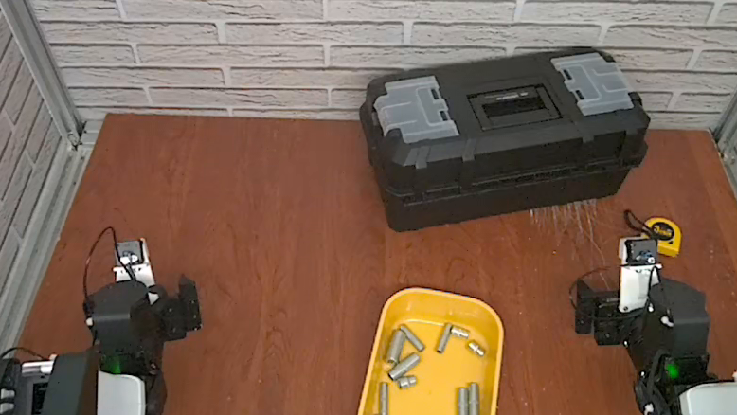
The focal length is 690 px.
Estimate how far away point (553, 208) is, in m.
1.12
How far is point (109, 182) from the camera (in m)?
1.17
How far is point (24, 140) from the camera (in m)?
1.12
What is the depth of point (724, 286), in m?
1.04
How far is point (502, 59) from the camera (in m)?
1.15
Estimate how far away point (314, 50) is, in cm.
114.8
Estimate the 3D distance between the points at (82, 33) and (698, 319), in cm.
98.4
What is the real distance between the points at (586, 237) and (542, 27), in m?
0.35
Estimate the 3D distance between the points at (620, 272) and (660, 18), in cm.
48.2
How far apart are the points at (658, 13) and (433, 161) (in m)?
0.46
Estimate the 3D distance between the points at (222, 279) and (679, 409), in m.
0.64
